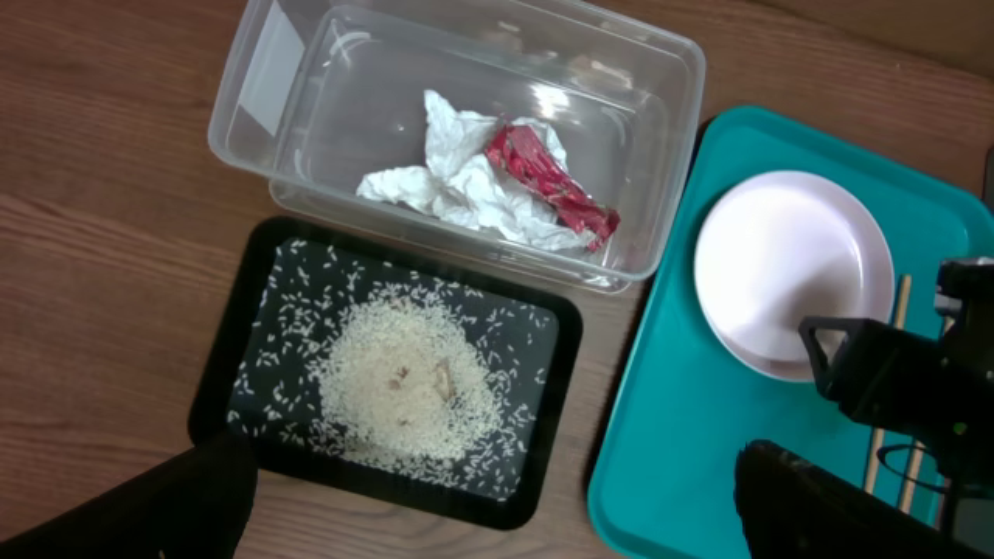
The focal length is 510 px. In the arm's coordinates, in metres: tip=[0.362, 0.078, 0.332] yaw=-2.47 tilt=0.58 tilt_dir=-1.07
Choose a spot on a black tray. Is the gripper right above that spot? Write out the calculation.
Black tray: pixel (468, 505)
Where the gripper would land: (453, 364)
Error right in the image: about 0.015 m
Error up in the image: about -0.115 m
Image right, in the arm's axes = (cos(yaw), sin(yaw)) = (cos(-2.47), sin(-2.47)) = (-0.783, -0.622)
Image up, in the arm's axes = (-sin(yaw), cos(yaw)) = (0.622, -0.783)
Move = error right * image right + error up * image up = 0.015 * (-0.783, -0.622) + (-0.115) * (0.622, -0.783) = (-0.083, 0.081) m
Goal = tip + move = (0.362, 0.078) + (-0.083, 0.081) = (0.279, 0.159) m
Length of the move = sqrt((-0.083)^2 + 0.081^2) = 0.116 m
Lined up (within 0.02 m)? 0.116 >= 0.02, so no
